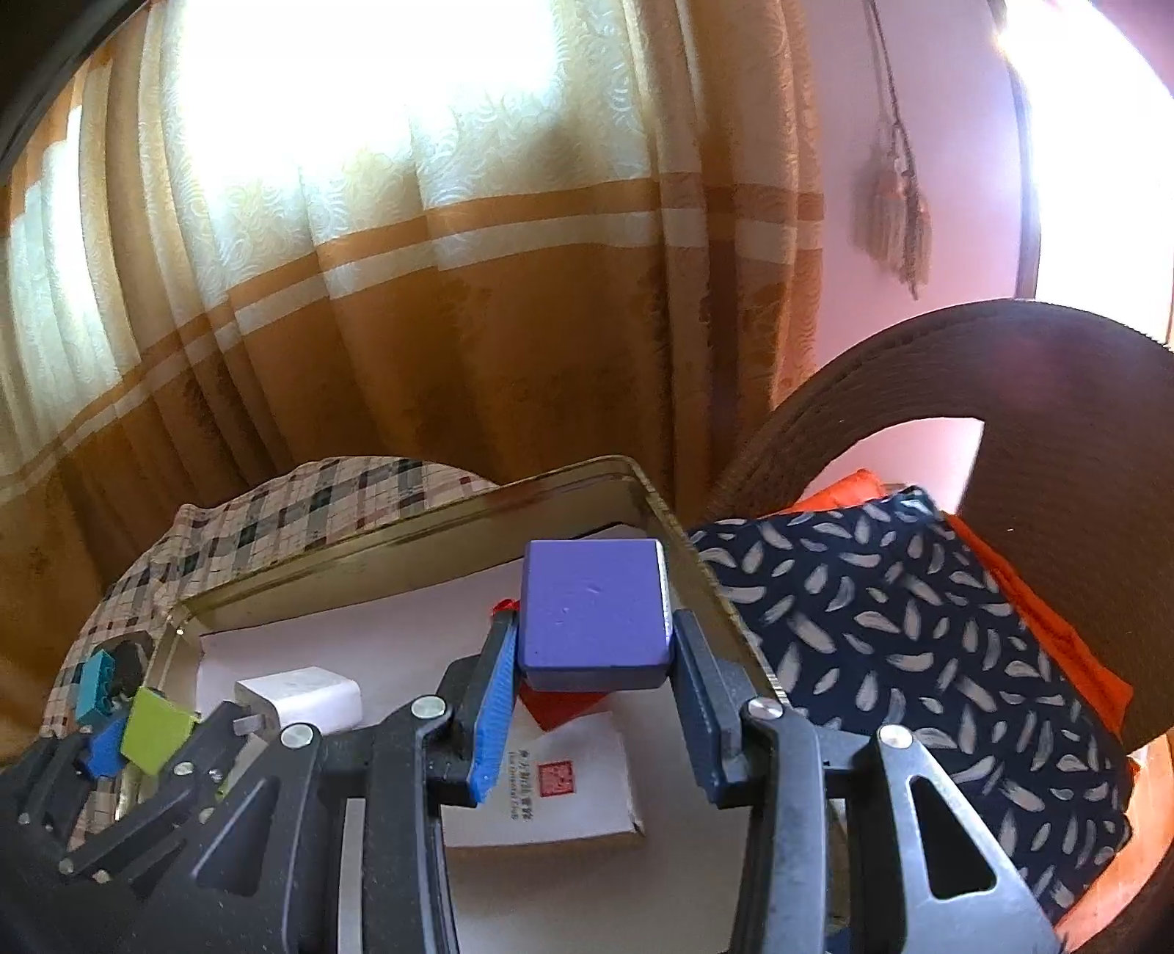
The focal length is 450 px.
Does a 90 millimetres opening suffice to grasp the purple block across its width? (Y/N)

Y

So how far away from us is the purple block in this picture? Give it in millimetres. Just the number.

112

